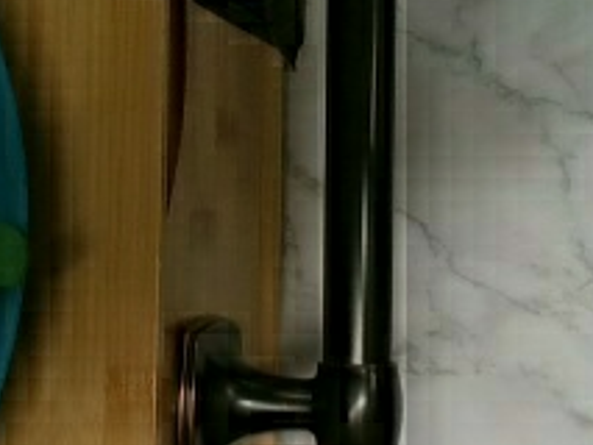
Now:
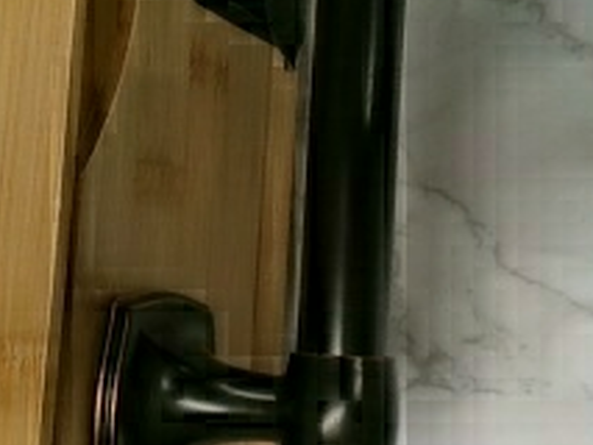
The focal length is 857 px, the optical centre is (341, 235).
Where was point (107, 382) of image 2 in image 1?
[186, 394]
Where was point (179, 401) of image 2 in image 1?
[242, 405]
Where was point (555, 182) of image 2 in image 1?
[494, 204]
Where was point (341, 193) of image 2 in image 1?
[357, 240]
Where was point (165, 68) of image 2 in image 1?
[203, 137]
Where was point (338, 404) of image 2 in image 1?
[362, 400]
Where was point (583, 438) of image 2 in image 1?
[520, 405]
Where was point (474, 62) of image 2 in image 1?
[425, 105]
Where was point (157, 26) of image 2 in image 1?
[198, 105]
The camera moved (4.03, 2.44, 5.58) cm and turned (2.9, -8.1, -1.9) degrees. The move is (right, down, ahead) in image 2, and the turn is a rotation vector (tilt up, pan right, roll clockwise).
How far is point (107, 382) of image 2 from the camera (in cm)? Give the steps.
In image 1: (186, 394)
Lens distortion: small
With the camera's turn undone = (186, 394) rotated by (-2.9, 8.1, 1.9) degrees = (302, 433)
Parallax in x = 302 − 107 = 195 px
Pixels from centre = 302 − 341 = -39 px
Depth = (focal length × move right − pixels from centre × move ahead) ÷ parallax = (857 × 4.03 − (-39) × 5.58) ÷ 195 = (3453.71 − (-217.62)) ÷ 195 = 3671.33 ÷ 195 = 18.8 cm
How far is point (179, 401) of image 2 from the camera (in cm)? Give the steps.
In image 1: (242, 405)
Lens distortion: small
With the camera's turn undone = (242, 405) rotated by (-2.9, 8.1, 1.9) degrees = (357, 448)
Parallax in x = 357 − 179 = 178 px
Pixels from centre = 357 − 341 = 16 px
Depth = (focal length × move right − pixels from centre × move ahead) ÷ parallax = (857 × 4.03 − 16 × 5.58) ÷ 178 = (3453.71 − 89.28) ÷ 178 = 3364.43 ÷ 178 = 18.9 cm
